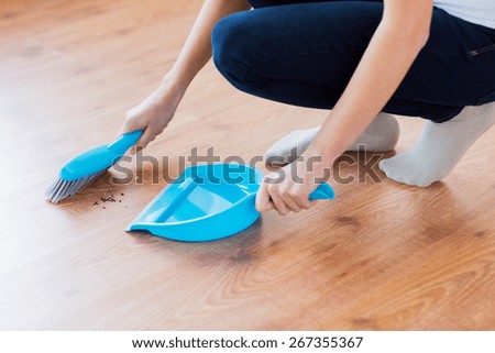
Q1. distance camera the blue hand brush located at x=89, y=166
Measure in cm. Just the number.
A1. 174.5

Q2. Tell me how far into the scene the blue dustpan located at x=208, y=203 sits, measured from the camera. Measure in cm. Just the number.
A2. 170.7

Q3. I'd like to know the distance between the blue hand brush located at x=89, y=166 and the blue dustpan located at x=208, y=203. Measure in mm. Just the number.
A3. 188

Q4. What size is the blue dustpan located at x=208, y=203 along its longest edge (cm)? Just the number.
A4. 29.0

